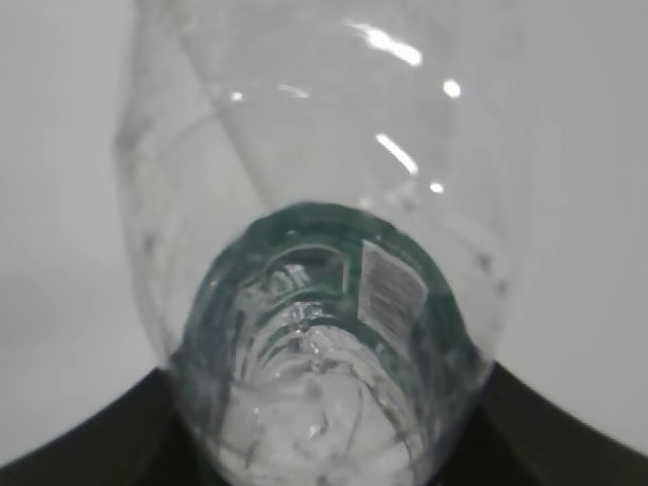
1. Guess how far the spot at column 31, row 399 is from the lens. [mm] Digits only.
317
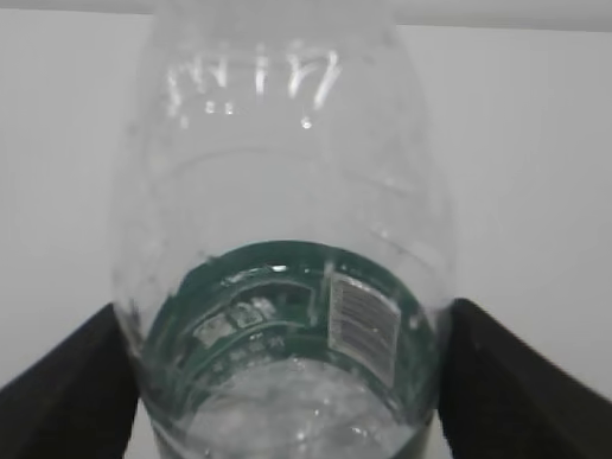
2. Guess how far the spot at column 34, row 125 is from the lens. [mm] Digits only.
333
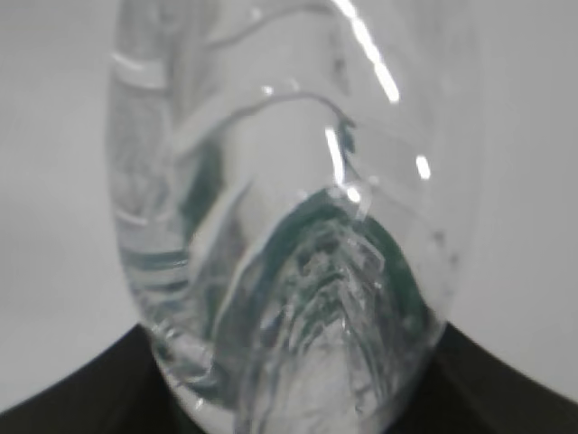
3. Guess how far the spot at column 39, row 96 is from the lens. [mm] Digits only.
341
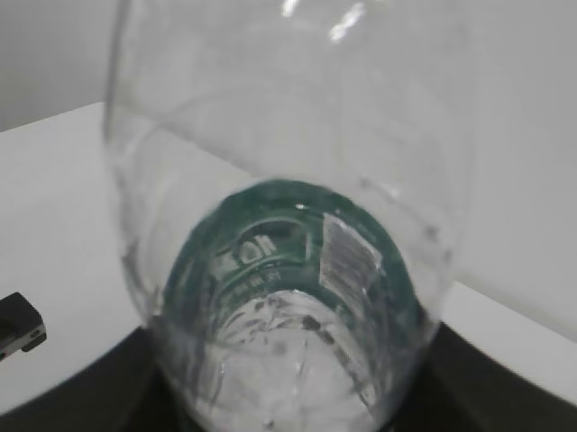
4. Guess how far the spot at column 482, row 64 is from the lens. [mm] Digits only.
409
